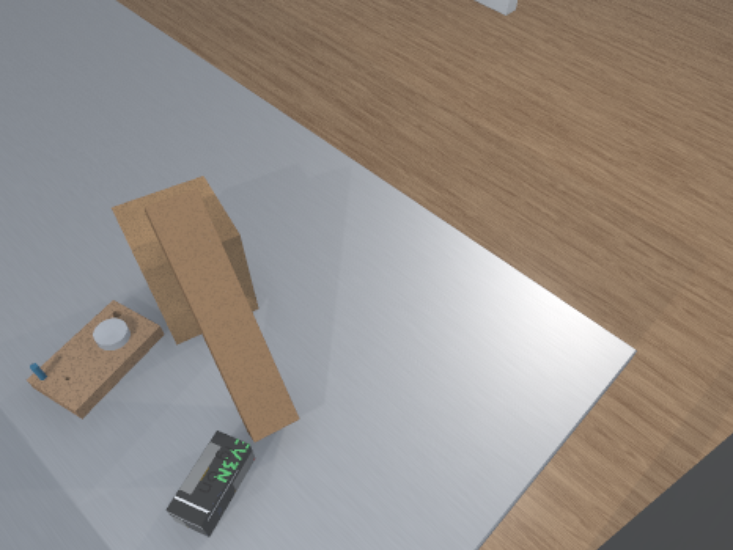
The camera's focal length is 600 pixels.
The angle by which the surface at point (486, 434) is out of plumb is 90°.
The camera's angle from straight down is 39°.
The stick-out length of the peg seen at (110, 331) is 1.2 cm.
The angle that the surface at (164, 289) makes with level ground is 90°.
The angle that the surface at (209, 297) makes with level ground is 43°.
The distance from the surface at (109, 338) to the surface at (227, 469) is 22.5 cm.
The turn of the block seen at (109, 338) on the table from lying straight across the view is 59°.
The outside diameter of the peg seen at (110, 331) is 3.8 cm.
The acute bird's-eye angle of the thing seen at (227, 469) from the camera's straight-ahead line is 24°.
